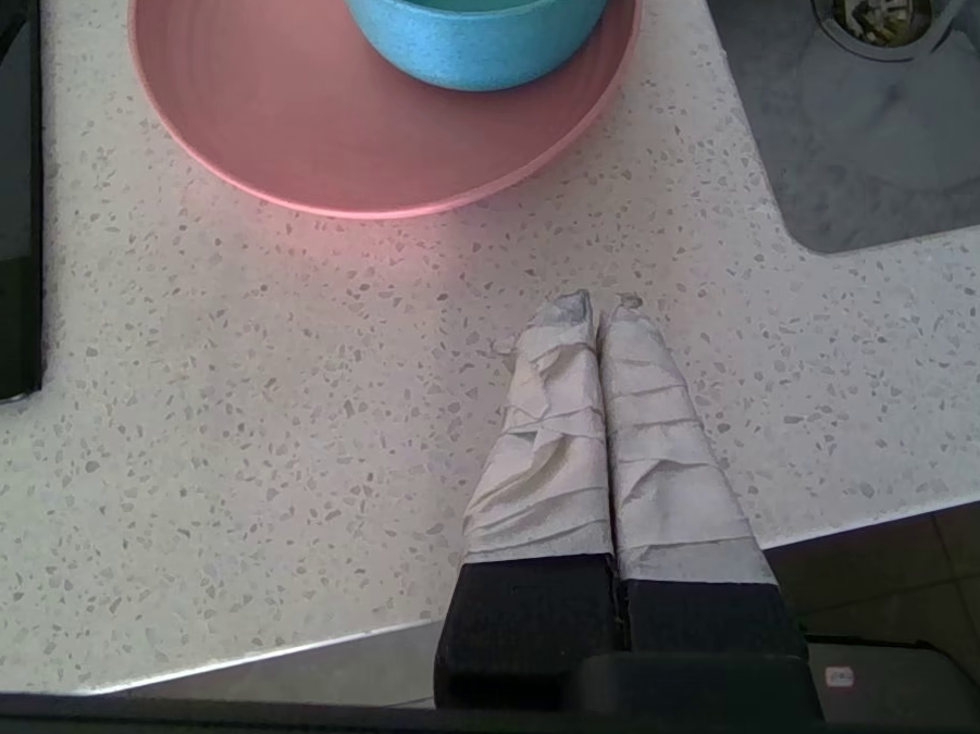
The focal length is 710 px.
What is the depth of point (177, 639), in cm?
24.1
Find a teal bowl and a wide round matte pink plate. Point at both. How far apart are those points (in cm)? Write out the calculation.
Teal bowl: at (476, 17), depth ≈ 25.0 cm
Wide round matte pink plate: at (336, 137), depth ≈ 28.7 cm
Gap across the image ≈ 6.7 cm
Depth gap = 28.7 − 25.0 = 3.7 cm
Distance = √(gap across the image² + depth gap²) = √(6.7² + 3.7²) = 7.7 cm
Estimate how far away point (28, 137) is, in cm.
29.4
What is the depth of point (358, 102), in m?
0.295
